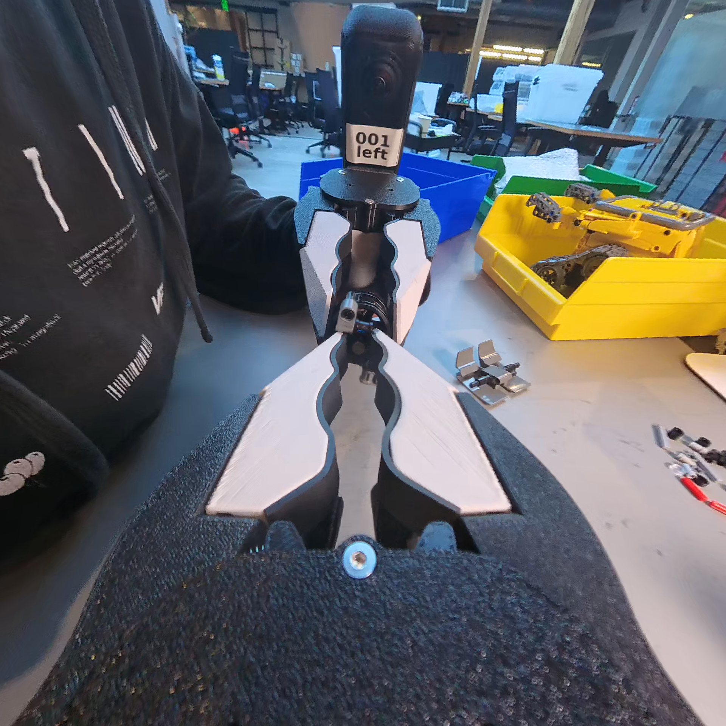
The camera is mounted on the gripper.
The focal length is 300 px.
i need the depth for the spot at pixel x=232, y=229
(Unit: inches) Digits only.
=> 12.6
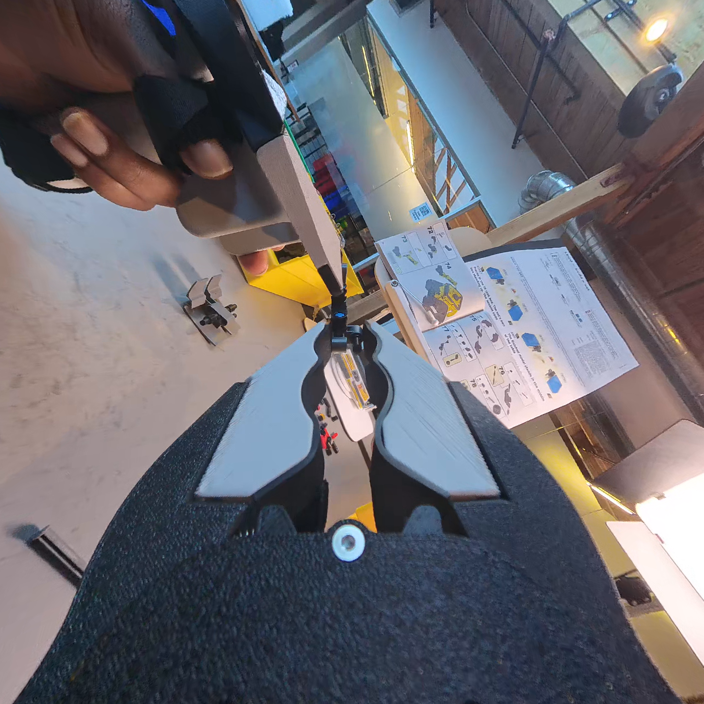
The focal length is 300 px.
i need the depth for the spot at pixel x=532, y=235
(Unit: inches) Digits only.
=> 99.5
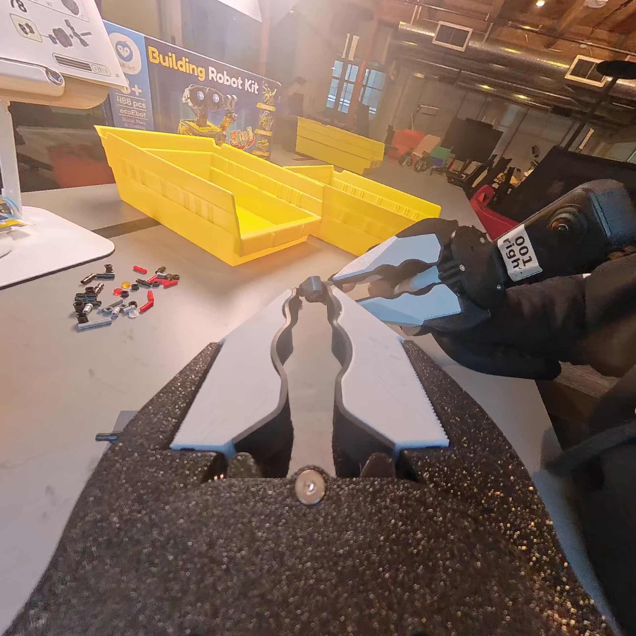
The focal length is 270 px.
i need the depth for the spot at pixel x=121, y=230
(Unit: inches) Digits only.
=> 15.0
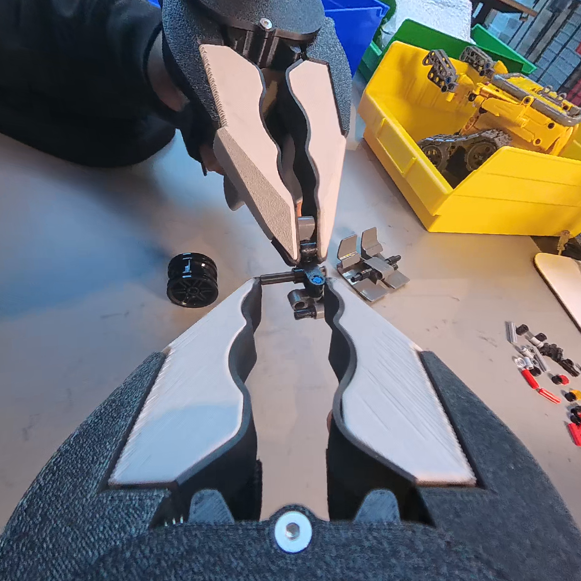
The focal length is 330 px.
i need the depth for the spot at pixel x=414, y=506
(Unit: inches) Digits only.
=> 2.4
